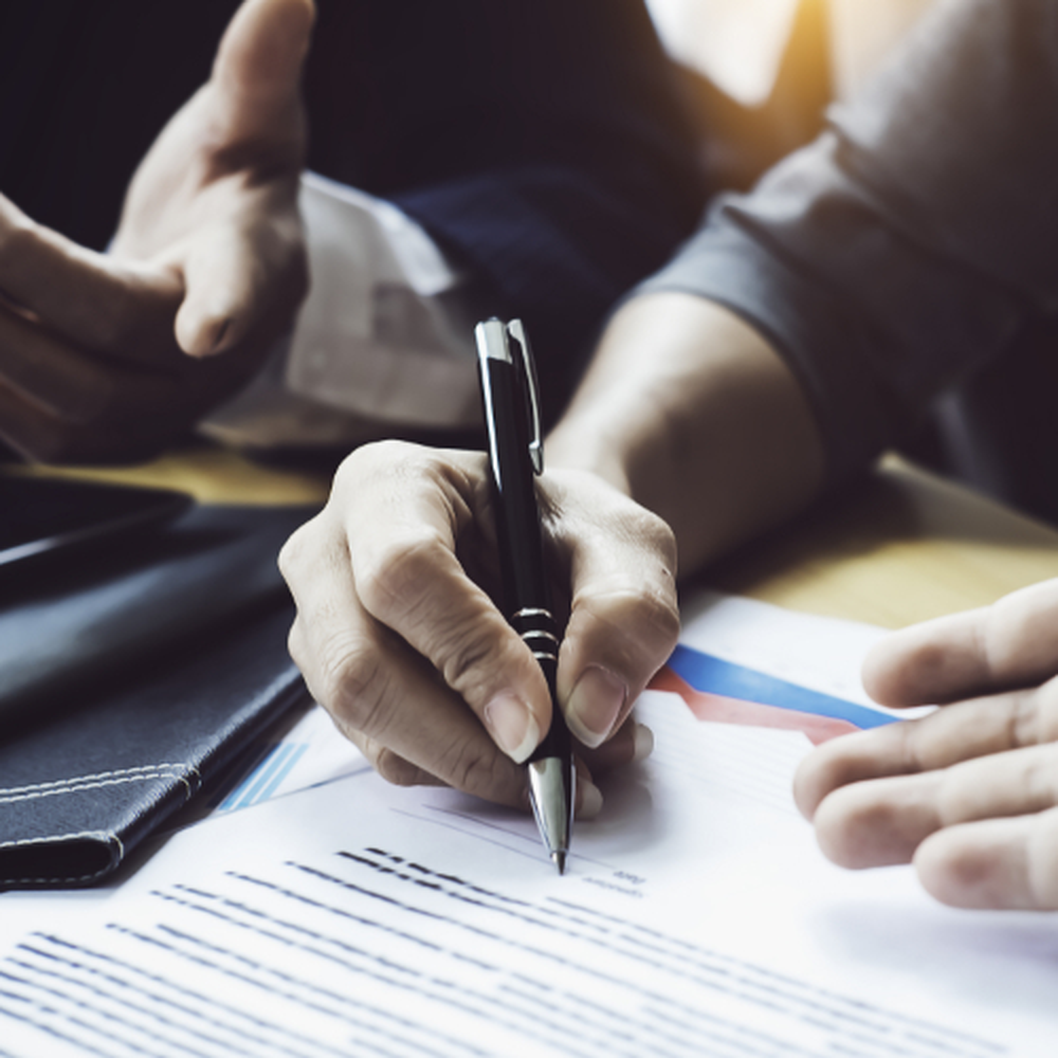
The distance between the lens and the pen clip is 34.8cm.
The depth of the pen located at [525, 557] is 30.4cm.
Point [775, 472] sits 46.1cm from the camera.
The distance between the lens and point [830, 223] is 49.6cm.
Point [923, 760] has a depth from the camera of 28.4cm.
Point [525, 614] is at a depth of 29.8cm.
